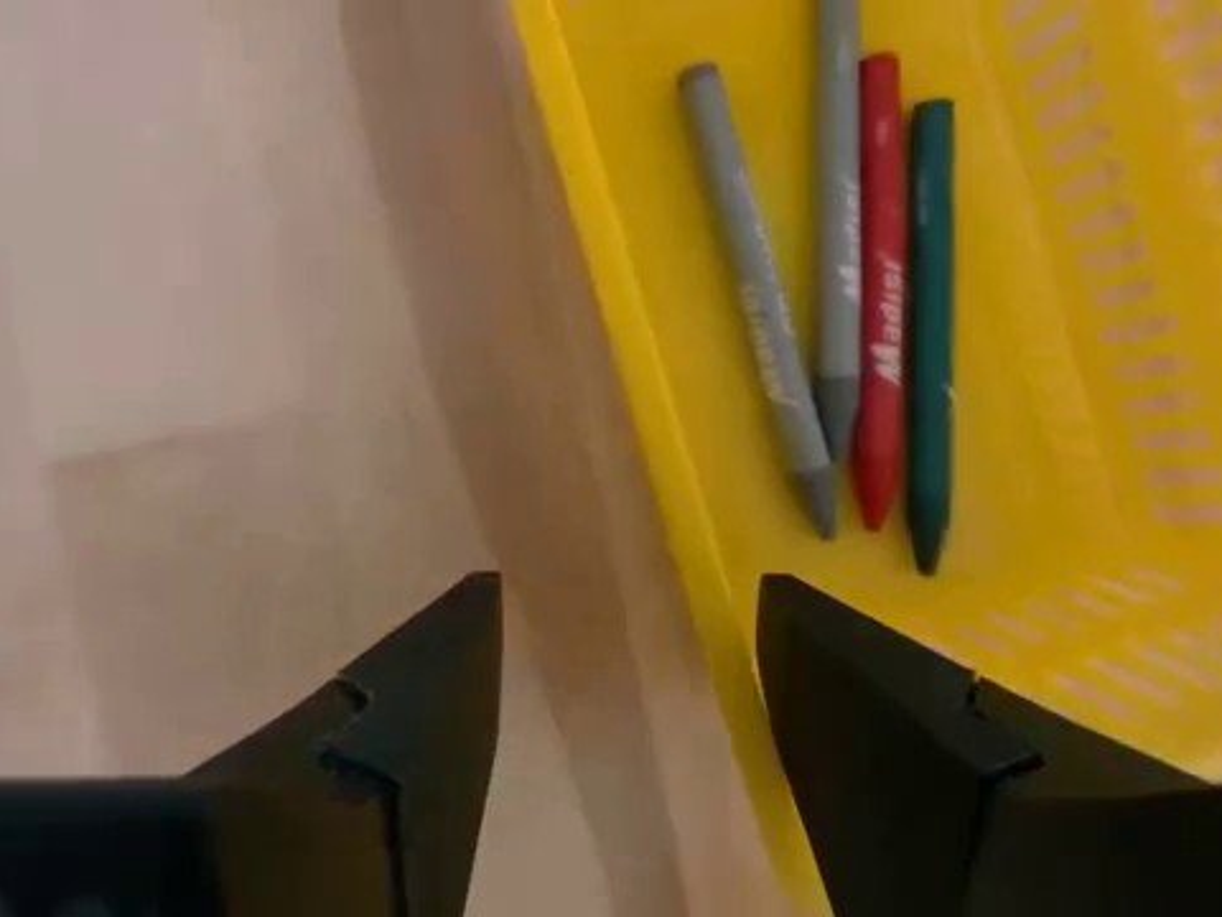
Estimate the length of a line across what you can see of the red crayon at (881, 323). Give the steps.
Physical span ≈ 8.6 cm
Edges: (877, 528), (887, 55)
Span in pixels = √((887 − 877)² + (528 − 55)²) = 473 px
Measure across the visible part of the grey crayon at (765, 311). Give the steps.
Physical span ≈ 8.6 cm
Edges: (698, 68), (828, 536)
Span in pixels = √((828 − 698)² + (536 − 68)²) = 486 px
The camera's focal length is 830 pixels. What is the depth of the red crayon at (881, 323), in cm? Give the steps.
Depth = focal length × physical span ÷ span in pixels = 830 × 8.6 ÷ 473 = 15.1 cm
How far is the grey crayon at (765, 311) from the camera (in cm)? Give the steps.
Depth = focal length × physical span ÷ span in pixels = 830 × 8.6 ÷ 486 = 14.7 cm
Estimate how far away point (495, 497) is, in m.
0.15
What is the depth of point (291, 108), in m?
0.14
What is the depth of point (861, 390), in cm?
14.9
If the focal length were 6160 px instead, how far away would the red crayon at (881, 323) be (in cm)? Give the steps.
Depth = focal length × physical span ÷ span in pixels = 6160 × 8.6 ÷ 473 = 112.0 cm
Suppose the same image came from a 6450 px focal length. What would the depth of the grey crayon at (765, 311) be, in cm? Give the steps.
Depth = focal length × physical span ÷ span in pixels = 6450 × 8.6 ÷ 486 = 114.1 cm
